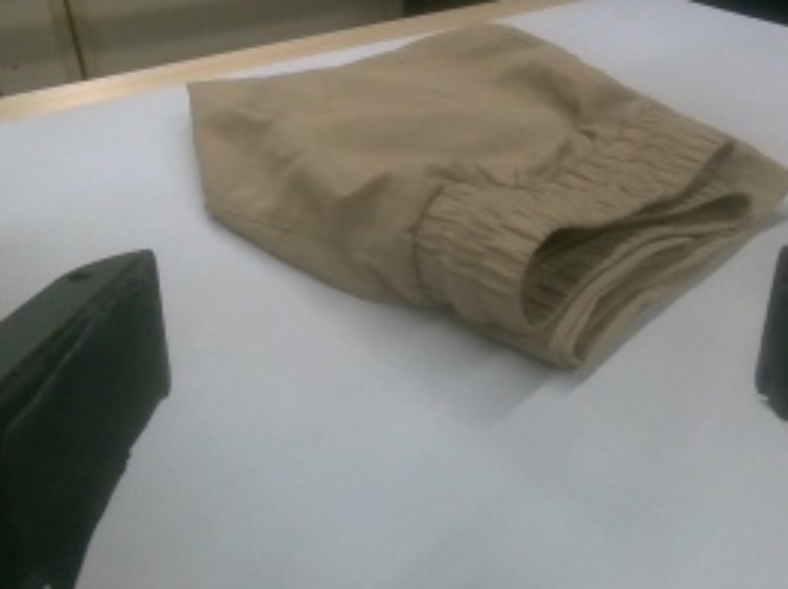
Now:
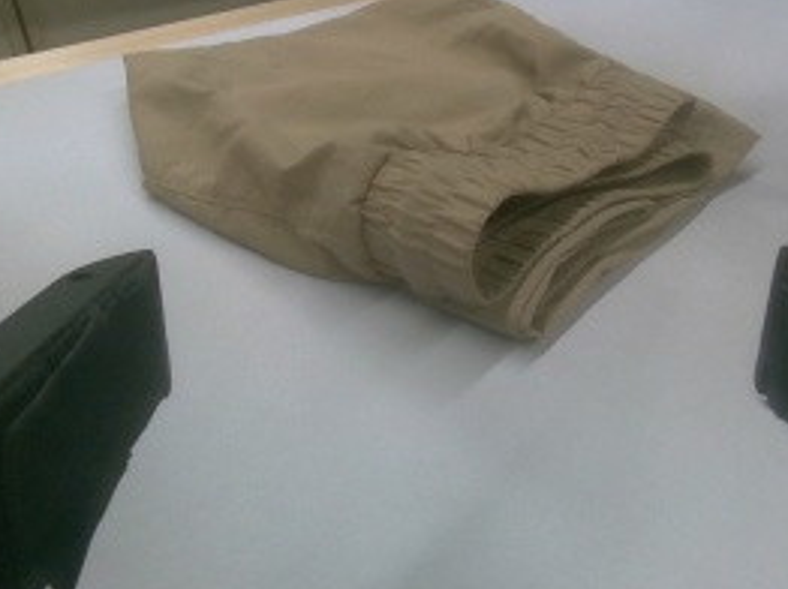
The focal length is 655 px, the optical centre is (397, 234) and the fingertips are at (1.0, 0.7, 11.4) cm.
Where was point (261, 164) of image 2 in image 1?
[319, 191]
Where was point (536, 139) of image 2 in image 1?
[579, 176]
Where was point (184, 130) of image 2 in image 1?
[244, 156]
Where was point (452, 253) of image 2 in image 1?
[500, 282]
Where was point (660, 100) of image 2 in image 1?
[700, 141]
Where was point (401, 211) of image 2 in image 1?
[453, 240]
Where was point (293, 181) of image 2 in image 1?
[349, 209]
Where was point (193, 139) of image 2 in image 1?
[253, 165]
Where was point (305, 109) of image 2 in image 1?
[358, 140]
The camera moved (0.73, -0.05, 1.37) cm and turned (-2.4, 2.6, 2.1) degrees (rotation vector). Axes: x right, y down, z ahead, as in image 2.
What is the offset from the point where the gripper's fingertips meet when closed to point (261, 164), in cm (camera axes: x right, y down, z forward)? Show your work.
Match in image 1: (319, 191)
Lens distortion: small
Corrected for the turn = (319, 191) rotated by (2.4, -2.6, -2.1) degrees = (286, 166)
Disparity in x = 286 - 261 = 25 px
Pixels from centre = 286 - 397 = -111 px
Depth = (focal length * move right - pixels from centre * move ahead) / disparity = (655 * 0.73 - (-111) * 1.37) / 25 = (478.15 - (-152.07)) / 25 = 630.22 / 25 = 25.2 cm
Right of the camera = (x - centre x) * depth / focal length = (261 - 397) * 25.2 / 655 = -5.2 cm
Down from the camera = (y - centre y) * depth / focal length = (164 - 234) * 25.2 / 655 = -2.7 cm
Offset = (right, down, depth) - fingertips = (-5.2, -2.7, 25.2) - (1.0, 0.7, 11.4) = (-6.2, -3.4, 13.8) cm
Between the fingers? no
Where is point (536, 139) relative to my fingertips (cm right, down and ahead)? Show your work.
Match in image 1: (579, 176)
Lens distortion: small
Corrected for the turn = (579, 176) rotated by (2.4, -2.6, -2.1) degrees = (545, 143)
Disparity in x = 545 - 536 = 9 px, too small to triangulate
Estimated depth: about 28.0 cm
Right of the camera = (x - centre x) * depth / focal length = (536 - 397) * 28.0 / 655 = 5.9 cm
Down from the camera = (y - centre y) * depth / focal length = (139 - 234) * 28.0 / 655 = -4.1 cm
Offset = (right, down, depth) - fingertips = (5.9, -4.1, 28.0) - (1.0, 0.7, 11.4) = (4.9, -4.8, 16.6) cm
Between the fingers? no
